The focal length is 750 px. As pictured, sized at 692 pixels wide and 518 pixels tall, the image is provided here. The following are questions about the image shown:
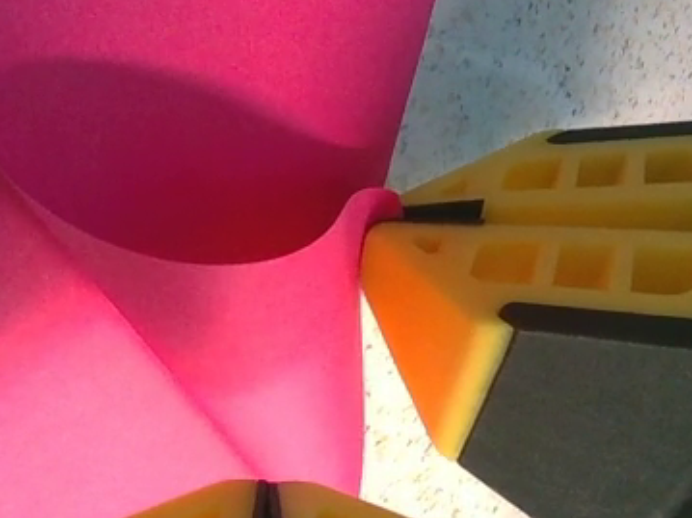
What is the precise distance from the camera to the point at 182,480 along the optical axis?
14.2 cm

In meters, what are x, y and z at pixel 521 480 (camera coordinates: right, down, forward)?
(0.029, 0.037, 0.129)

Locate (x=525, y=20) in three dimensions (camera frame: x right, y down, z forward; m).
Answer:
(0.040, -0.054, 0.174)

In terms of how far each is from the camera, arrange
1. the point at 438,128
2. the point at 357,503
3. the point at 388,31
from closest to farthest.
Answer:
the point at 357,503, the point at 388,31, the point at 438,128

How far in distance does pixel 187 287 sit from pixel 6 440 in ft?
0.12

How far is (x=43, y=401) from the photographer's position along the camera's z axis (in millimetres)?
110

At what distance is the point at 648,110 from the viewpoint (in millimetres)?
251

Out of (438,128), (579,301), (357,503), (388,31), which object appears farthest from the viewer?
(438,128)

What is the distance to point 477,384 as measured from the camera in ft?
0.39

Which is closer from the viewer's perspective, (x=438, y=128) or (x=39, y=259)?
(x=39, y=259)

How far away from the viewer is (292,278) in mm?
136

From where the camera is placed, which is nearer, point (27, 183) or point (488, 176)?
point (27, 183)

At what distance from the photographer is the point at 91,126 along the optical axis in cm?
9.9

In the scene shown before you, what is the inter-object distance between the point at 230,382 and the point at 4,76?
68 millimetres

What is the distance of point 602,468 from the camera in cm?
12.0

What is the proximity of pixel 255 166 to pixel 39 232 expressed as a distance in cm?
3.9

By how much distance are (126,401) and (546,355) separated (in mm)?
67

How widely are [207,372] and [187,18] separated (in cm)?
6.0

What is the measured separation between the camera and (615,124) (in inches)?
9.26

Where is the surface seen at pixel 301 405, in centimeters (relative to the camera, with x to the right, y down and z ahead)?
(-0.9, 2.9, 14.9)

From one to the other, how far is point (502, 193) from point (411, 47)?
0.03 m

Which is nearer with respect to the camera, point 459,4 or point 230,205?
point 230,205

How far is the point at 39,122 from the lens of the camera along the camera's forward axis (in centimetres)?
9.3
